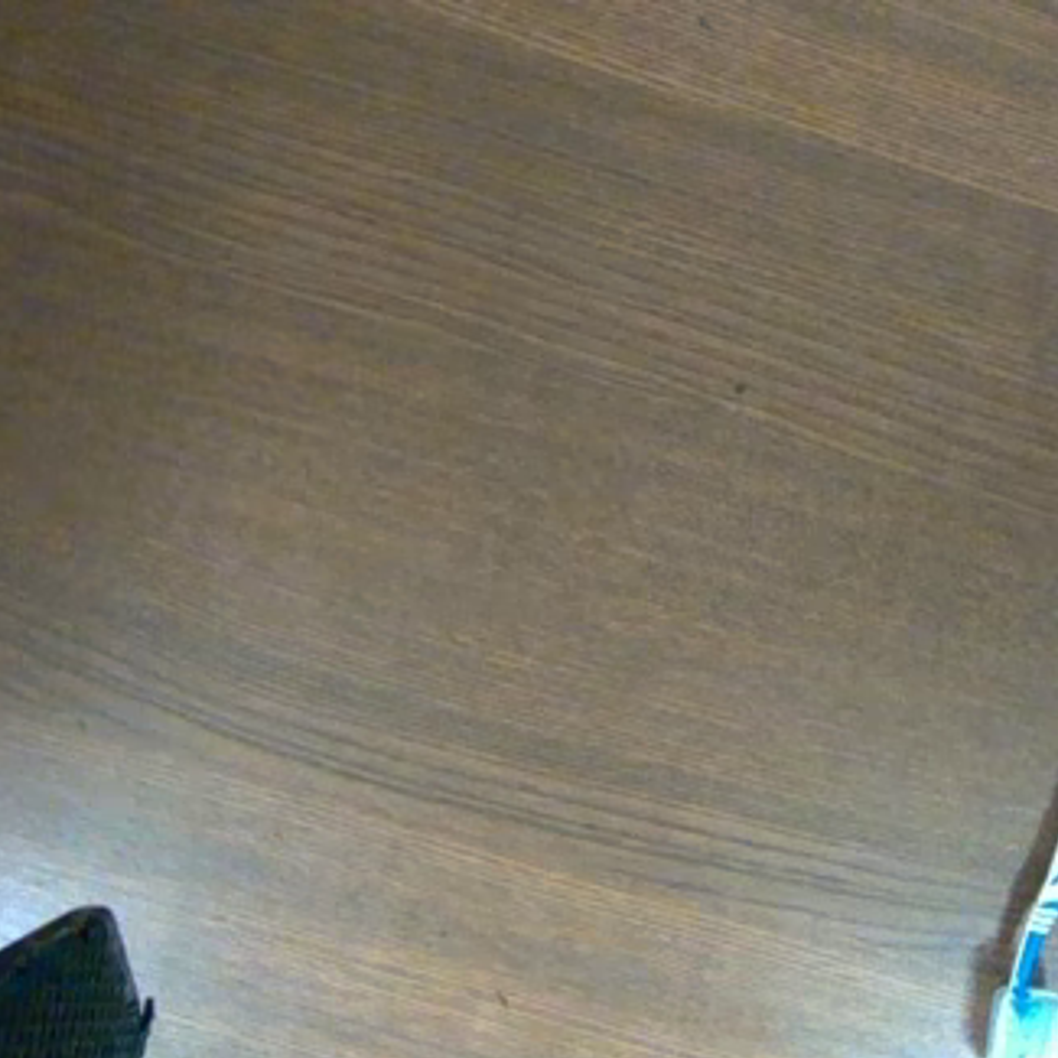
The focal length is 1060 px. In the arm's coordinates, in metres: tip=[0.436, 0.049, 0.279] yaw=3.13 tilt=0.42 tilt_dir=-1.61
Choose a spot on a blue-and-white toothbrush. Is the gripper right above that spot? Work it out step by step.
Blue-and-white toothbrush: at (1027, 1023)
Spot straight below the gripper: (637, 651)
Offset right in the picture ≈ 0.146 m
Offset up in the picture ≈ -0.136 m
Picture right, in the arm's axes = (cos(yaw), sin(yaw)) = (cos(3.13), sin(3.13)) = (-1.000, 0.012)
Picture up, in the arm's axes = (-sin(yaw), cos(yaw)) = (-0.012, -1.000)
Move = offset right × picture right + offset up × picture up = 0.146 × (-1.000, 0.012) + (-0.136) × (-0.012, -1.000) = (-0.144, 0.138) m
Goal = tip + move = (0.436, 0.049) + (-0.144, 0.138) = (0.292, 0.187) m
Distance to move = √((-0.144)² + 0.138²) = 0.199 m
Lined up (within 0.02 m)? 0.199 ≥ 0.02, so no
